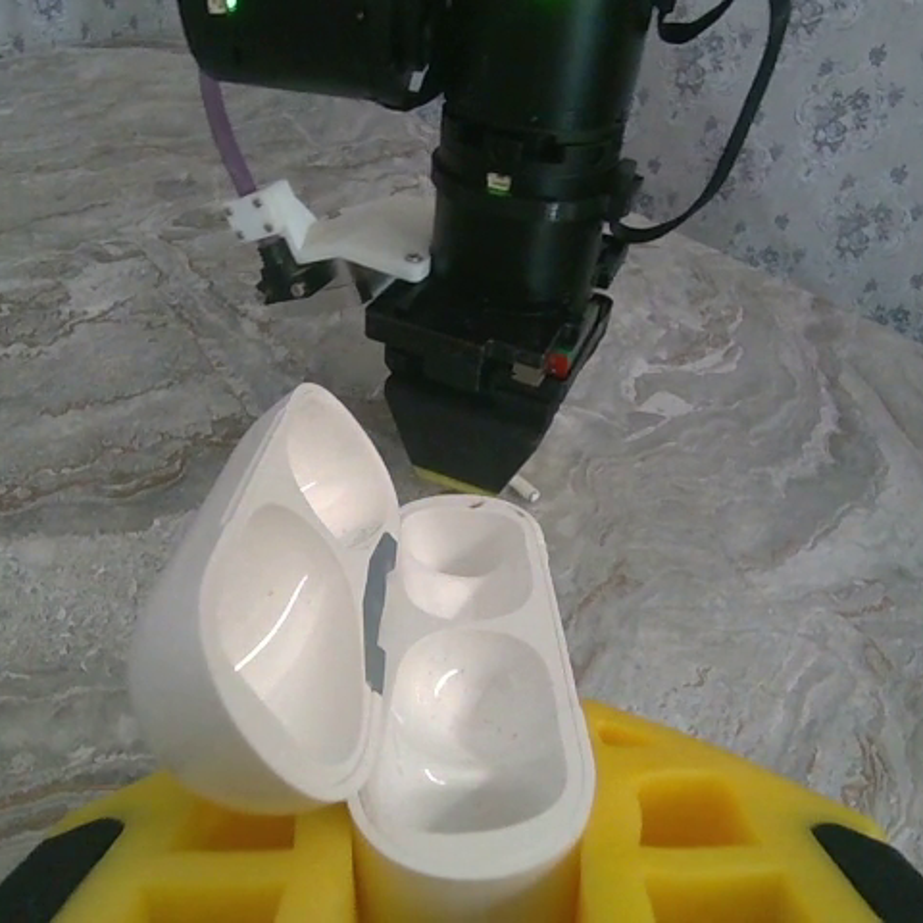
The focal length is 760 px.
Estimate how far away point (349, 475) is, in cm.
9.7
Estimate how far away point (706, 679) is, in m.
0.287
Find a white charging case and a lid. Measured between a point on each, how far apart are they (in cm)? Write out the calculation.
White charging case: at (339, 645), depth ≈ 6.9 cm
Lid: at (258, 658), depth ≈ 6.0 cm
Gap across the image ≈ 0.5 cm
Depth gap = 6.9 − 6.0 = 0.9 cm
Total distance = √(gap across the image² + depth gap²) = √(0.5² + 0.9²) = 1.0 cm
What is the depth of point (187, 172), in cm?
46.3
